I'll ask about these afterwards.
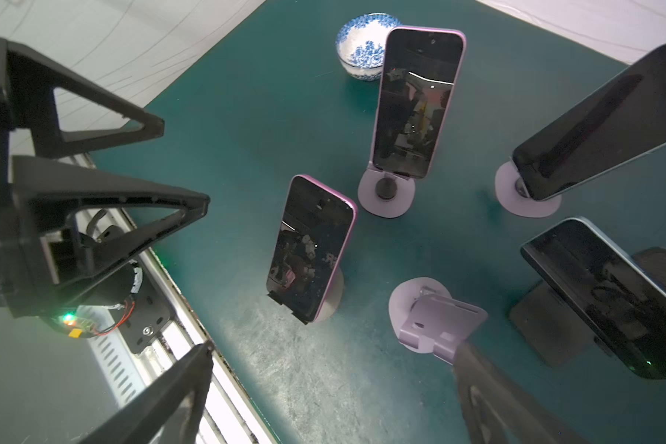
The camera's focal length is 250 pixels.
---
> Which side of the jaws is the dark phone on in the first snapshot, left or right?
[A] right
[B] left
A
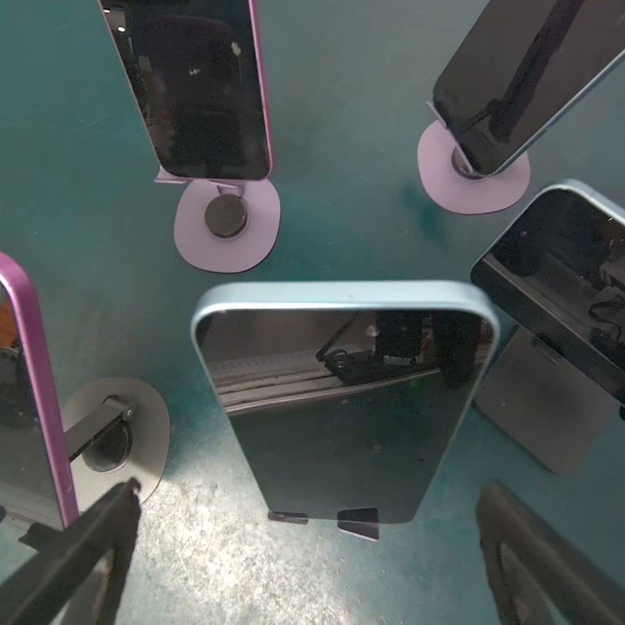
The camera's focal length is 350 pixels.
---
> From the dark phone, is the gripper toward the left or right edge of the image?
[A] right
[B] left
A
